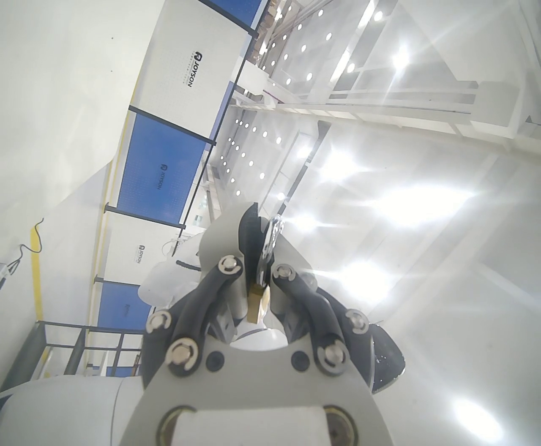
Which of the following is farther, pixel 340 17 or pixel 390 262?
pixel 340 17

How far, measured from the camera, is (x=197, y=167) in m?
2.999

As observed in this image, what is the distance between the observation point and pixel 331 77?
227.70 inches

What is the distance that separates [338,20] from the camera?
19.011ft

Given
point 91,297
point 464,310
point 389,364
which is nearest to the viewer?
point 389,364

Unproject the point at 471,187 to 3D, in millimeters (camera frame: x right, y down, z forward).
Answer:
(3391, -580, 3051)

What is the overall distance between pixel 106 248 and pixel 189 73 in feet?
9.897

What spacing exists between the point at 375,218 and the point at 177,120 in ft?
13.876

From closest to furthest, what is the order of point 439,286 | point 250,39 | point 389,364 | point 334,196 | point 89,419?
point 89,419
point 389,364
point 250,39
point 439,286
point 334,196

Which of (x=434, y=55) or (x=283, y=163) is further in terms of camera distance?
(x=283, y=163)

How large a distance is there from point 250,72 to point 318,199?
5.061m

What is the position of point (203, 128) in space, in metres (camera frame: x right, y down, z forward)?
(-0.805, -1.300, 2.744)

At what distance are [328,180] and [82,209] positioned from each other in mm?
5359

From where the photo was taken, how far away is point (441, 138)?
11.811ft

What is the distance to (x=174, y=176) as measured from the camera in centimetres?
298.5

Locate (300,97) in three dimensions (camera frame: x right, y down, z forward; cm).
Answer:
(136.5, -448.7, 710.3)

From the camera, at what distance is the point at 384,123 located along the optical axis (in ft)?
15.005

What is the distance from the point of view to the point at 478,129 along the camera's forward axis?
290.8 centimetres

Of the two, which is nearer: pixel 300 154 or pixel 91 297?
pixel 91 297

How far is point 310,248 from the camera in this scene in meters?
5.799

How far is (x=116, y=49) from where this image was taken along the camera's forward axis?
305 mm

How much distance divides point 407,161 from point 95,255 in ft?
20.237

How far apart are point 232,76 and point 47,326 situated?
3484 mm
